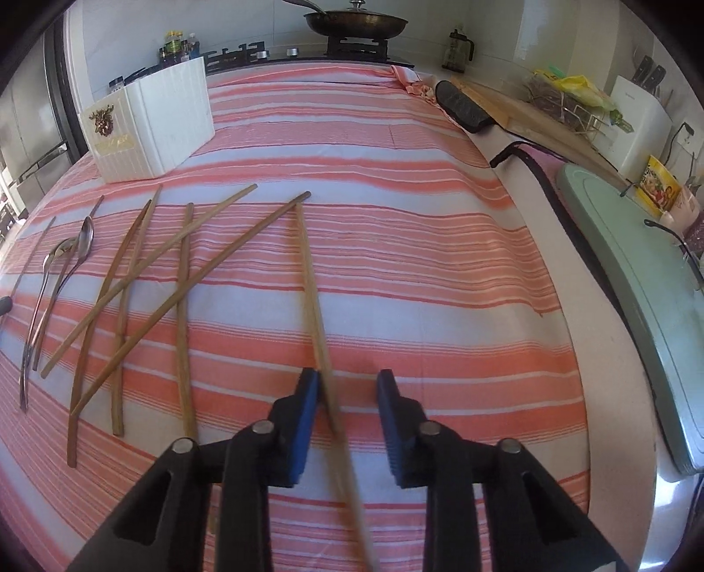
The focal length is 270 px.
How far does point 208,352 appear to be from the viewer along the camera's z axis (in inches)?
5.05

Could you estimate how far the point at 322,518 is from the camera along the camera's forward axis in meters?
0.09

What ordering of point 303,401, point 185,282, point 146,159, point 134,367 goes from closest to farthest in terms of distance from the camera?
point 303,401 < point 134,367 < point 185,282 < point 146,159

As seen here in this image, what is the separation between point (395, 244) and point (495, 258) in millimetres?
70

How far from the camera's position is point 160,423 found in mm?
104

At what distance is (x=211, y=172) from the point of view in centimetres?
22.4

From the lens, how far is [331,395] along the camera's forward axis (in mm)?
120

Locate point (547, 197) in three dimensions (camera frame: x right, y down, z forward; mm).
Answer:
(138, -74, 139)

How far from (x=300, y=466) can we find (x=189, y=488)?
34 mm

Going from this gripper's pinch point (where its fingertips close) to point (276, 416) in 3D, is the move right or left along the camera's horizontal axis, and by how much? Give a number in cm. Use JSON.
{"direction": "left", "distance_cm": 2.5}

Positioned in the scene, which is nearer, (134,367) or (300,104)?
(134,367)

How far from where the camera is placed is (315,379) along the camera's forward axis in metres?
0.11

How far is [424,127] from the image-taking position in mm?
290

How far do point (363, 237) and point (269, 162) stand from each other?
138mm

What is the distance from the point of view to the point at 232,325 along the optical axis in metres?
0.14

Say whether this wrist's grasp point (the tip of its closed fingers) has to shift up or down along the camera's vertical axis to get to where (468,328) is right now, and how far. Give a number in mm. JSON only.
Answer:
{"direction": "up", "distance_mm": 23}

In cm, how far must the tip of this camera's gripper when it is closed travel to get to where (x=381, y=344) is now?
2.4

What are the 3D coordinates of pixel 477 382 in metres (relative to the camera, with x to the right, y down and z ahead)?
(0.067, 0.040, 0.124)

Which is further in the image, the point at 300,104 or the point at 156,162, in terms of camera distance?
the point at 300,104

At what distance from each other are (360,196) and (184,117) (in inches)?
9.25

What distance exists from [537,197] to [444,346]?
0.14 m

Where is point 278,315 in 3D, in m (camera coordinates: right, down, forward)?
(-0.037, 0.006, 0.143)

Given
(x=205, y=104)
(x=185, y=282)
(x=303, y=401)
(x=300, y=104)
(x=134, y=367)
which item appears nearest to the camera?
(x=303, y=401)

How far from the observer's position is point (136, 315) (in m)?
0.14

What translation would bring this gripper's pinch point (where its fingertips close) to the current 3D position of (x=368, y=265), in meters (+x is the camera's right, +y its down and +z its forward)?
(0.012, -0.060, 0.034)

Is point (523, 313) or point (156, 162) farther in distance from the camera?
point (156, 162)

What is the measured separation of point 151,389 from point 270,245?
0.380 feet
